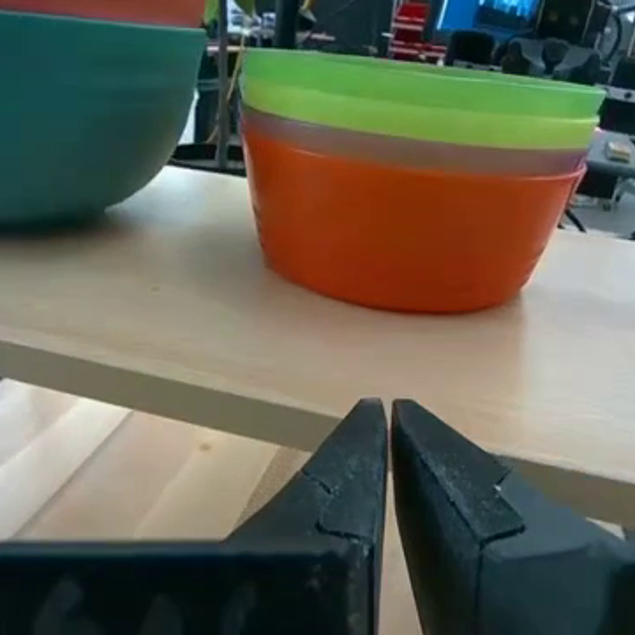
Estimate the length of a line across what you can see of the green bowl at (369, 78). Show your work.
Actual size ~ 10.2 cm
Edge pixels: (244, 63), (599, 106)
Size in the image = sqrt((599 - 244)**2 + (106 - 63)**2) = 358 px
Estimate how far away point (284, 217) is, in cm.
17.7
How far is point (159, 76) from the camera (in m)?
0.180
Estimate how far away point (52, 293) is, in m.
0.163
